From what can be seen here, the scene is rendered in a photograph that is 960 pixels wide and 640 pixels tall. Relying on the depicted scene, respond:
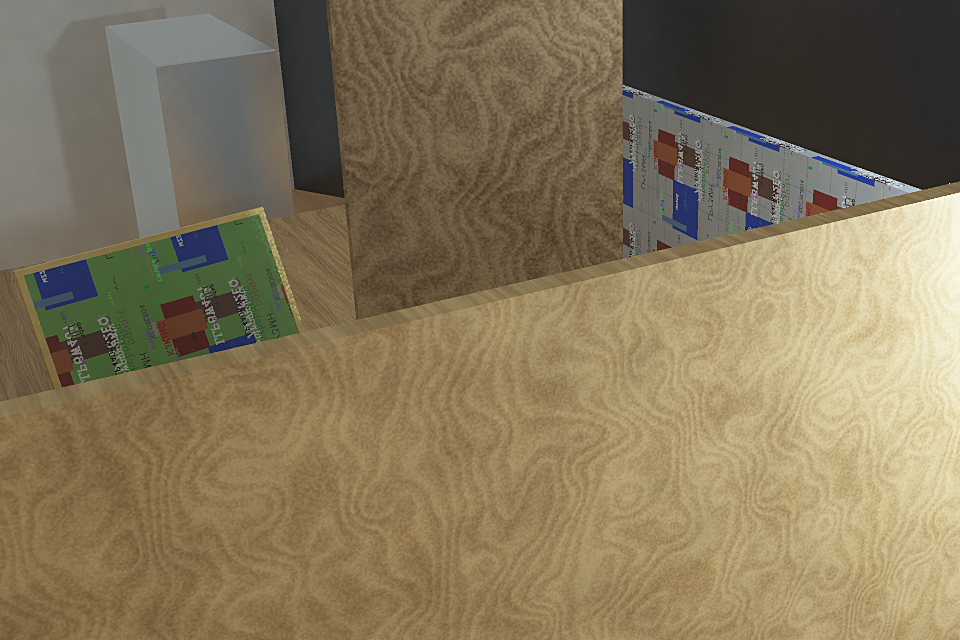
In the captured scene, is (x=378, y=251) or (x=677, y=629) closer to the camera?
(x=677, y=629)

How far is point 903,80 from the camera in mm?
3403

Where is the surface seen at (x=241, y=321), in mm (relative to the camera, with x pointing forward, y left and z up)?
(1697, 323, -2)

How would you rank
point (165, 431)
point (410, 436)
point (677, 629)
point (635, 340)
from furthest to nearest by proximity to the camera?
1. point (677, 629)
2. point (635, 340)
3. point (410, 436)
4. point (165, 431)

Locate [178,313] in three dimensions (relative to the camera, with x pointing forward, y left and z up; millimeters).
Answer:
(1654, 397, 9)

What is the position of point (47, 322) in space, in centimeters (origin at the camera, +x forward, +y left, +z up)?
(156.4, 53.9, -0.3)

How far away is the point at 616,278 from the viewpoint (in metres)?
0.829

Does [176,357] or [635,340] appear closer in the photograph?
[635,340]

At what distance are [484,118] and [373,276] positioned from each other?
0.605ft

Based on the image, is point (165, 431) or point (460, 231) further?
point (460, 231)

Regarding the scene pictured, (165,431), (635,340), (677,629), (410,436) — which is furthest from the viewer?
(677,629)

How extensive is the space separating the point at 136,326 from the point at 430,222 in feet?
2.061

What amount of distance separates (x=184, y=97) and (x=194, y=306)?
1565 millimetres

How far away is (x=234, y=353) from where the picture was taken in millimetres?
740

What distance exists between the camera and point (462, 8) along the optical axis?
1066mm

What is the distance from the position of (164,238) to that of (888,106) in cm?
241.1

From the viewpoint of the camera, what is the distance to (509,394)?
0.824 meters

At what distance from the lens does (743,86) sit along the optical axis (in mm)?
3672

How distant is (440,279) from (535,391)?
355mm

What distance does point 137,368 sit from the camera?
1.614m

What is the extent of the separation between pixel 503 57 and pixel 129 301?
74.7cm

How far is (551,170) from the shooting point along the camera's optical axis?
1.119 meters

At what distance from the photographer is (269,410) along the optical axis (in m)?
0.750
